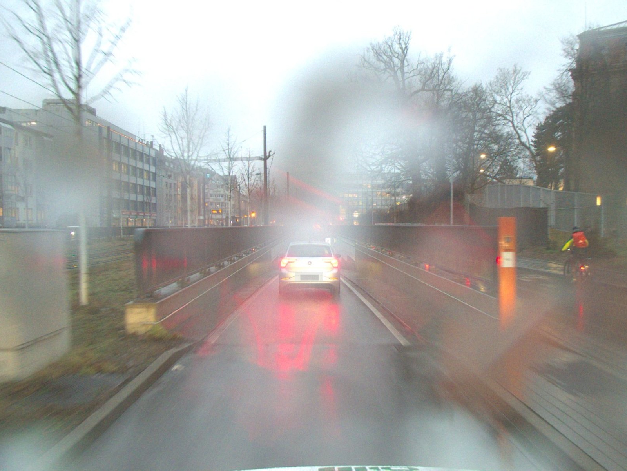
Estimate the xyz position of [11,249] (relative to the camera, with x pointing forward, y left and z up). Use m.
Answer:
(6.00, 2.81, -0.12)

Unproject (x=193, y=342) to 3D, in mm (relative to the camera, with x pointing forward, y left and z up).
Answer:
(8559, 1606, -1361)

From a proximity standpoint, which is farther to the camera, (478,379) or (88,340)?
(88,340)

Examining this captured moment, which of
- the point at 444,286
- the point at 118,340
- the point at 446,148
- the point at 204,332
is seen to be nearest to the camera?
the point at 118,340

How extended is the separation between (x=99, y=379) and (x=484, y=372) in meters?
3.97

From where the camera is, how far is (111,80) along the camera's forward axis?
35.4 feet

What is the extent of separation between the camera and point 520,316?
9.06 metres

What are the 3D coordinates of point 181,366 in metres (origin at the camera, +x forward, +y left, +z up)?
(7.24, 1.49, -1.41)

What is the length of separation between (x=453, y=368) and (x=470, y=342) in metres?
1.33

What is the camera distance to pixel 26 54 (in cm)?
1031

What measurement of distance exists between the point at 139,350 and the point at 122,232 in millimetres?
56034

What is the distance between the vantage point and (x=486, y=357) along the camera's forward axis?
7.07 m

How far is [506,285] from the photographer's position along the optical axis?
8.46 metres

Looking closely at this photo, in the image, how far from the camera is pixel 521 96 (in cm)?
5779

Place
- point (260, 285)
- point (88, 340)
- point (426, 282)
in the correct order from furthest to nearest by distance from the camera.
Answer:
point (260, 285), point (426, 282), point (88, 340)

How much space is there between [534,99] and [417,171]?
14.6 m

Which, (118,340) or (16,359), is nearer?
(16,359)

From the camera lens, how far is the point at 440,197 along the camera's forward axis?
4479 cm

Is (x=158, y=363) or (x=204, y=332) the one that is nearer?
(x=158, y=363)

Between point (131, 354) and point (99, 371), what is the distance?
2.98 ft

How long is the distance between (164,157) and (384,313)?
10585 mm

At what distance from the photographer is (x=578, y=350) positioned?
700cm

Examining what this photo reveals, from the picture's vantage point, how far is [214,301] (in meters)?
13.9
